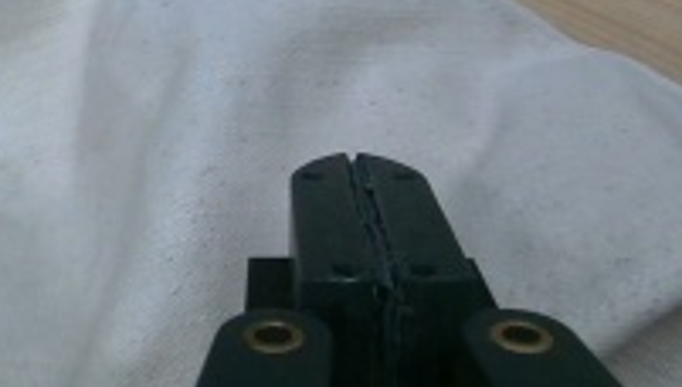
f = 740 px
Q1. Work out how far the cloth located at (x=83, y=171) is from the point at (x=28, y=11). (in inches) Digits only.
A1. 1.8

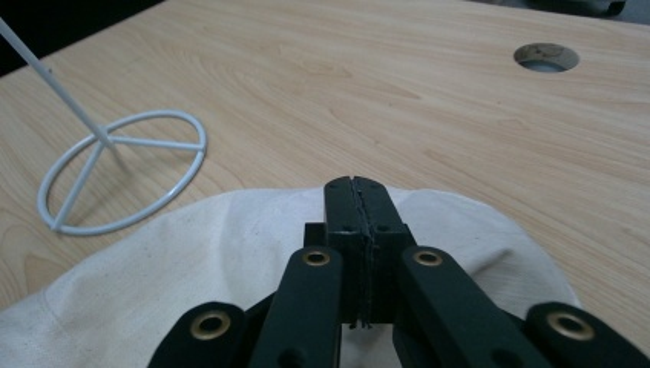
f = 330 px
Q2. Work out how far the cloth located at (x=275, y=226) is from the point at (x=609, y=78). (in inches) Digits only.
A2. 11.0

